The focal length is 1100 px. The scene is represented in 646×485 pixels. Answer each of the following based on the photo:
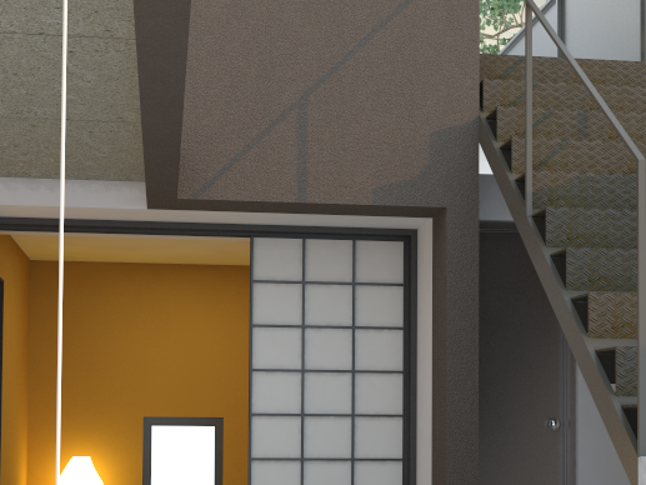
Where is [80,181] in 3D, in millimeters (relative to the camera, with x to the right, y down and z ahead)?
(-1299, -320, 5965)

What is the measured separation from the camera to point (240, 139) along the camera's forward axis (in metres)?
5.81

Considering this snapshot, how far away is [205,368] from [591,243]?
4706 mm

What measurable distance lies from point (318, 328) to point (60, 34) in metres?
3.10

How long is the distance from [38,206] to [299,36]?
5.41 feet

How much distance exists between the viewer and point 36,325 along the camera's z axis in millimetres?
8888

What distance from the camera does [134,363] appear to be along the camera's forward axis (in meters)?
8.96

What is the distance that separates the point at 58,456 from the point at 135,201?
3946mm

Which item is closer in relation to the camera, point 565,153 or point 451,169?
point 565,153

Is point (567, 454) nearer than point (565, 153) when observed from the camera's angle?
No

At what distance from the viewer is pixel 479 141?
5.99m

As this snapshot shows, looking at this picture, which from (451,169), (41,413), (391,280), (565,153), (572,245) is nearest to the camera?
(572,245)

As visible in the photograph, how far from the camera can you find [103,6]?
352 centimetres

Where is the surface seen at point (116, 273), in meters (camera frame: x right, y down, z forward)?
(-1.69, 0.25, 9.05)

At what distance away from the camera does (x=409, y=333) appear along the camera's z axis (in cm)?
652

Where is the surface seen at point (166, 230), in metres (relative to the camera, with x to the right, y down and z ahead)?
(-0.91, -0.07, 6.43)

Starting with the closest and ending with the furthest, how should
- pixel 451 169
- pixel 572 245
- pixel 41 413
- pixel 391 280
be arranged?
pixel 572 245 < pixel 451 169 < pixel 391 280 < pixel 41 413

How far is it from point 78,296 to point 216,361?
4.09ft

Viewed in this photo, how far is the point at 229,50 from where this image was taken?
231 inches

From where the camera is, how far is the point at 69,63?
4057 millimetres

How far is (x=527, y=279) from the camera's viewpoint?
6.35 m

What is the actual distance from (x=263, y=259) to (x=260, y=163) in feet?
2.87

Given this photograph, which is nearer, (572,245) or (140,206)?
(572,245)
